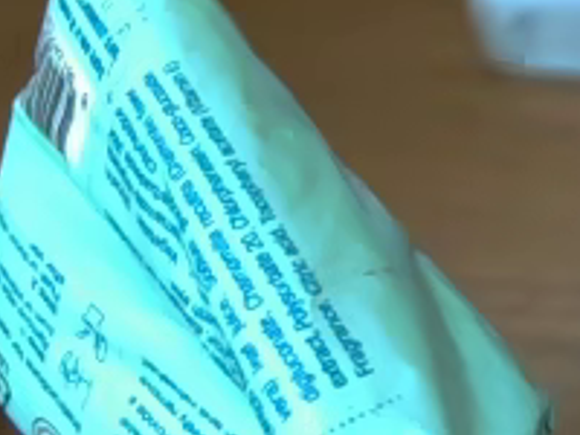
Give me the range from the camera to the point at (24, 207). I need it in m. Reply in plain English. Seen from the camera, the point at (24, 207) lies at a depth of 0.111m.
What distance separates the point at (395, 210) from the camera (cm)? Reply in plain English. The camera is separated from the point at (395, 210) by 44.3cm.
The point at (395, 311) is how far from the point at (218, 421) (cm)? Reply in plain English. The 3D distance between the point at (218, 421) and the point at (395, 311) comes to 2.2cm.
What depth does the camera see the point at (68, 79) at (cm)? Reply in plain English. In this image, the depth of the point at (68, 79) is roughly 10.6cm.
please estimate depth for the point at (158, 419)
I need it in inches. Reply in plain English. Relative to the camera, the point at (158, 419) sits at a depth of 3.9in.
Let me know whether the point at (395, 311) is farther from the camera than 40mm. yes
